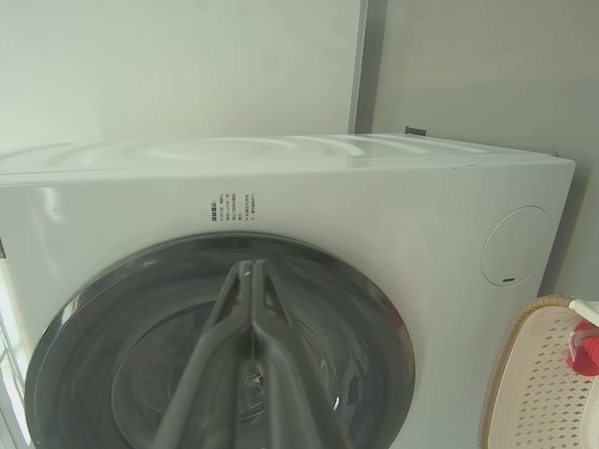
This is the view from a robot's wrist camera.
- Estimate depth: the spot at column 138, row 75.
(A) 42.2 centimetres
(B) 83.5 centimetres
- (B)
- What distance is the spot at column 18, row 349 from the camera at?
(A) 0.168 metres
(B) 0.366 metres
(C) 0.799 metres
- (B)
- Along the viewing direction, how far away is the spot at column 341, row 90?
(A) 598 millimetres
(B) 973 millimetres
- (B)
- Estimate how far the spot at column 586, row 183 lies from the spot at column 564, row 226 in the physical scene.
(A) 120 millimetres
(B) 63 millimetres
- (B)
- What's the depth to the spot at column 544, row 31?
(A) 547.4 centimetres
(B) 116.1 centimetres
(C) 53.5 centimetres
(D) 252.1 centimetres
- (C)
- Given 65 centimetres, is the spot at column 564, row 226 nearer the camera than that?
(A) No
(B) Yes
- (B)
